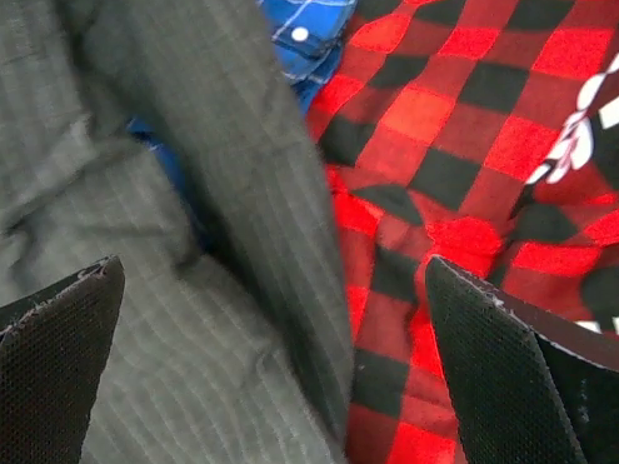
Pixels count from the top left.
**Question:** Say how far the tool tip is from the blue checked shirt seen at (308,24). A rough figure will do. Spell it out.
**Answer:** Thirteen inches.

**Question:** In this image, how far are the gripper's fingertips from the red-and-black checked shirt seen at (498,124)? A rough figure will do. Spell it out.
**Answer:** Ten inches.

